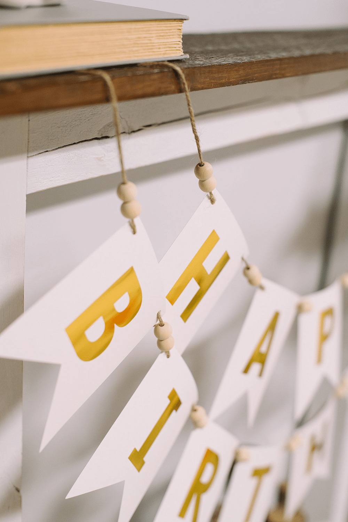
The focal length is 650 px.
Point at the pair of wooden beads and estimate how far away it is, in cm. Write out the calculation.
Position in the image: (129, 200)
Edge pixels: (125, 183), (133, 219)
Apparent span = √((133 - 125)² + (219 - 183)²) = 37 px
Physical span ≈ 2.8 cm
Distance = focal length · physical span / apparent span = 650 · 2.8 / 37 = 49.2 cm
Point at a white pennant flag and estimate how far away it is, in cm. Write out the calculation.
Position in the image: (200, 267)
Edge pixels: (175, 345), (223, 201)
Apparent span = √((223 - 175)² + (345 - 201)²) = 152 px
Physical span ≈ 13.8 cm
Distance = focal length · physical span / apparent span = 650 · 13.8 / 152 = 59.0 cm
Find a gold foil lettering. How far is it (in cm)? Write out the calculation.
Position in the image: (106, 315)
Edge pixels: (76, 352), (136, 277)
Apparent span = √((136 - 76)² + (352 - 277)²) = 96 px
Physical span ≈ 7.6 cm
Distance = focal length · physical span / apparent span = 650 · 7.6 / 96 = 51.5 cm
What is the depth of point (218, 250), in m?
0.603
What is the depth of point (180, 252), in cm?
56.6
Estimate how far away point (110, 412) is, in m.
0.779
